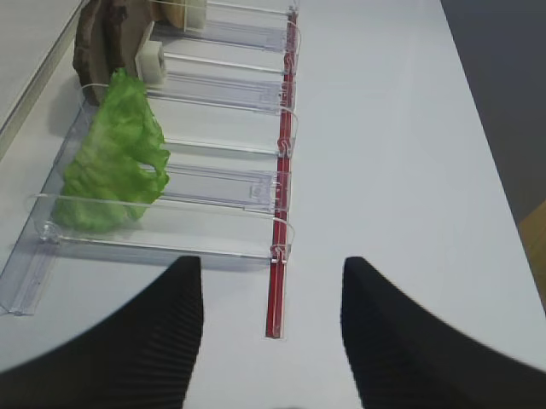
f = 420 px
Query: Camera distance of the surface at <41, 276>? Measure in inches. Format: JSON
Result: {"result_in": 11.3}
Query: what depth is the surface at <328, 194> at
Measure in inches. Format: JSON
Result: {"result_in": 14.1}
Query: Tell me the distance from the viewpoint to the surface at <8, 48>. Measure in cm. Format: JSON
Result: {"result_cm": 41.5}
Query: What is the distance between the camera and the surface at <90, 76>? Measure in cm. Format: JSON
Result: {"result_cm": 31.6}
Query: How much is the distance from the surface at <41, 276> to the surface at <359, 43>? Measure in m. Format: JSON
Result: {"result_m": 0.409}
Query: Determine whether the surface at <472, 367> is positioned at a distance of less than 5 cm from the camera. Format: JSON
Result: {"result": false}
